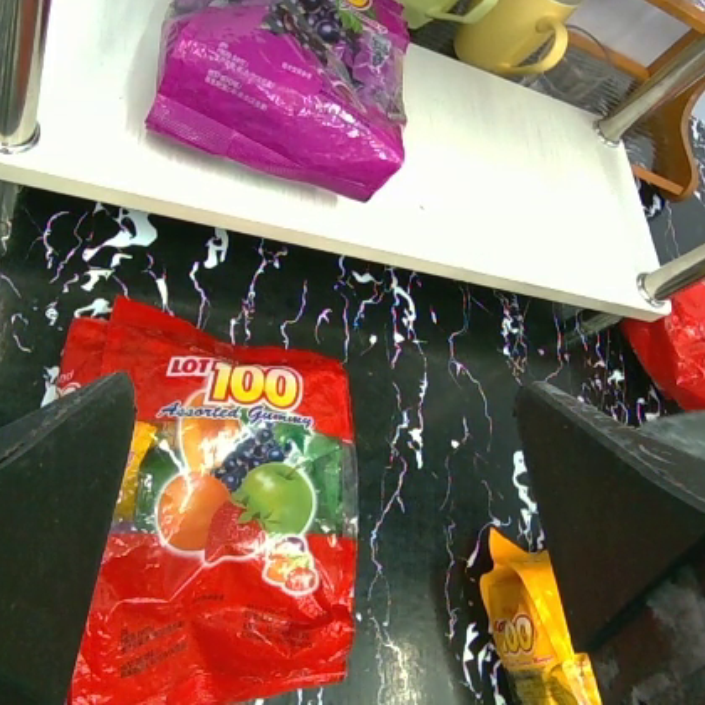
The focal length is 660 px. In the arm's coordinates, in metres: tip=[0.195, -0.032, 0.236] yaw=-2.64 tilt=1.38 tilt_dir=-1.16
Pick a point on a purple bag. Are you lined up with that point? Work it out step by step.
Purple bag: pixel (281, 59)
Spot straight below the gripper: (162, 517)
Gap right in the picture ≈ 0.014 m
Gap up in the picture ≈ 0.215 m
Picture right, in the arm's axes = (cos(yaw), sin(yaw)) = (cos(-2.64), sin(-2.64)) = (-0.877, -0.481)
Picture up, in the arm's axes = (-sin(yaw), cos(yaw)) = (0.481, -0.877)
Move = gap right * picture right + gap up * picture up = 0.014 * (-0.877, -0.481) + 0.215 * (0.481, -0.877) = (0.091, -0.195) m
Target = tip + move = (0.195, -0.032) + (0.091, -0.195) = (0.286, -0.227) m
Length of the move = sqrt(0.091^2 + (-0.195)^2) = 0.215 m
Lined up (within 0.02 m)? 0.215 >= 0.02, so no
